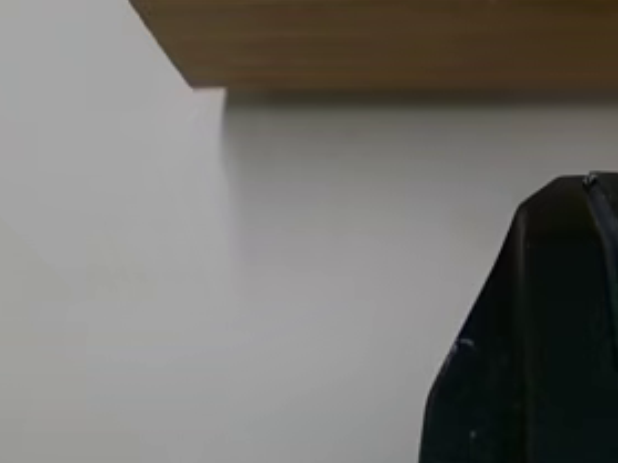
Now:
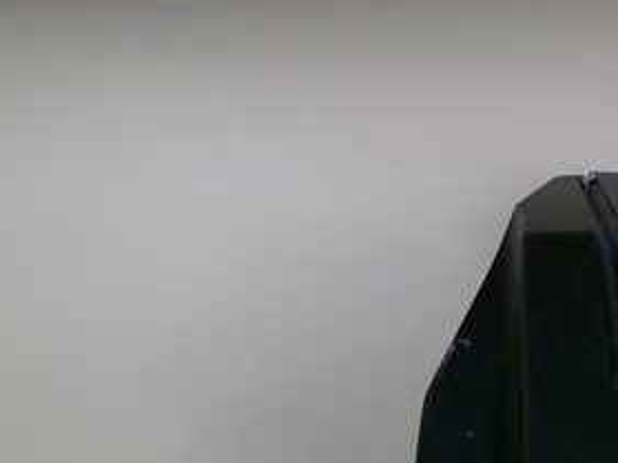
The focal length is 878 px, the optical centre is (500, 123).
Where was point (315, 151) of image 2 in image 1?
hidden
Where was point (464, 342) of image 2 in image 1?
on the gripper
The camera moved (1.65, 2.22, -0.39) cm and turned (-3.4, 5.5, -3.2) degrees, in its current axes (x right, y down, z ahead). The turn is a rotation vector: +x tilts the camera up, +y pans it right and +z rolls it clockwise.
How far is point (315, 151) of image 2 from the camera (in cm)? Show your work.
Same point in image 1: hidden, so can't triangulate
Estimated depth ~ 11.0 cm
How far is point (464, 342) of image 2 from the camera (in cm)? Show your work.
Same point in image 1: it moves with the camera, so can't triangulate
Estimated depth ~ 7.1 cm
